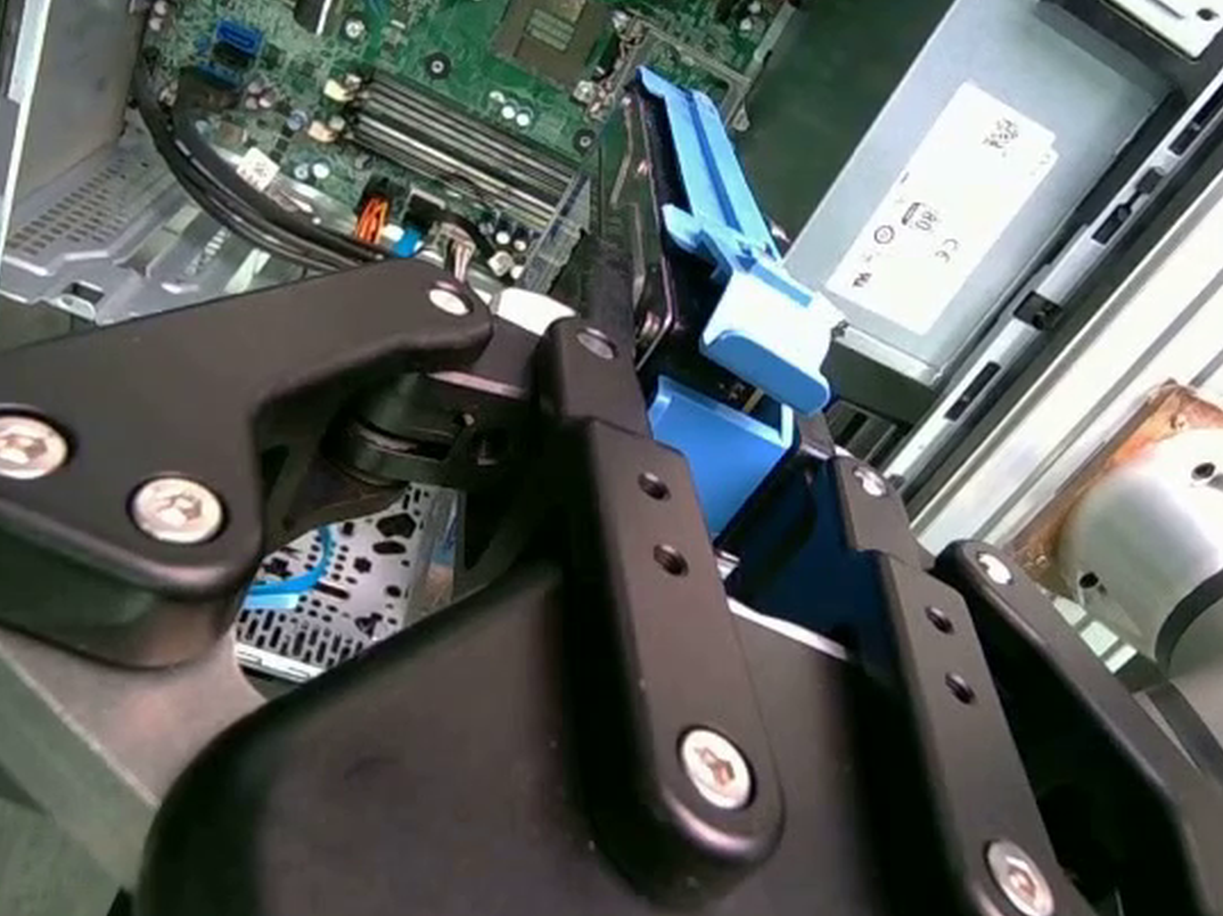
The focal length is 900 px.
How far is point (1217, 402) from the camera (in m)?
0.525
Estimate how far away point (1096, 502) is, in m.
0.545
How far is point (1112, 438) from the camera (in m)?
0.541
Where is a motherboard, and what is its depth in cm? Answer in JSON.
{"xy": [420, 21], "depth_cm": 39.4}
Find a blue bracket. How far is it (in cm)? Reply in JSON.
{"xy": [768, 333], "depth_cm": 13.2}
